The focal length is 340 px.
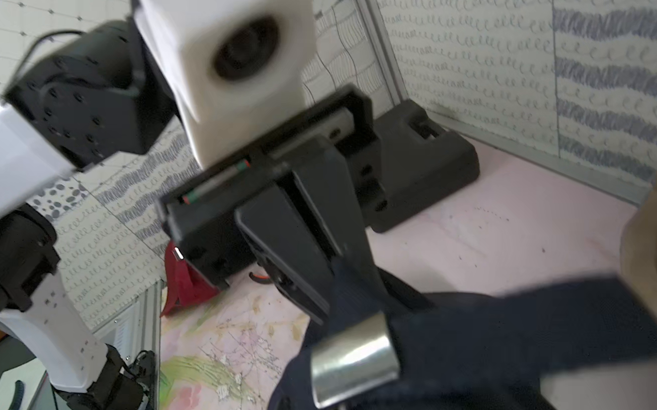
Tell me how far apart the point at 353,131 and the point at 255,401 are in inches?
17.34

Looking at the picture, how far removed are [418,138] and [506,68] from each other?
0.149 metres

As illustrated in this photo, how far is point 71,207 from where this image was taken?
652mm

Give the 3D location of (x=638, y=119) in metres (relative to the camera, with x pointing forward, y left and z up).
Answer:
(0.417, -0.340, 0.087)

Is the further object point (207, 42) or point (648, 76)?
point (648, 76)

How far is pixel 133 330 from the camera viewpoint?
0.704 metres

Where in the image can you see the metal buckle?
[354, 364]

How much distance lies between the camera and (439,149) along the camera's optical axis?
21.88 inches

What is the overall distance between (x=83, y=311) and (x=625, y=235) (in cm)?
98.9

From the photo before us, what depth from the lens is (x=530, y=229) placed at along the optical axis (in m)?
0.467

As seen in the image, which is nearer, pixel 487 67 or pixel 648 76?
pixel 648 76

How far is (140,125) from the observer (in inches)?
7.53

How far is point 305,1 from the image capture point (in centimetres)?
7.3

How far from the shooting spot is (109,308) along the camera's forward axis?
30.59 inches

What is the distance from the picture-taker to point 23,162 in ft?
0.695

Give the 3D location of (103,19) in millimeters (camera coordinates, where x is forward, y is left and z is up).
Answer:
(559, 393, 300)

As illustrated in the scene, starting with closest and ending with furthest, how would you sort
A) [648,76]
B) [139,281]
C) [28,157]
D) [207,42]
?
[207,42] → [28,157] → [648,76] → [139,281]

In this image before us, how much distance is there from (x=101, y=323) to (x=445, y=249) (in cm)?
82.7
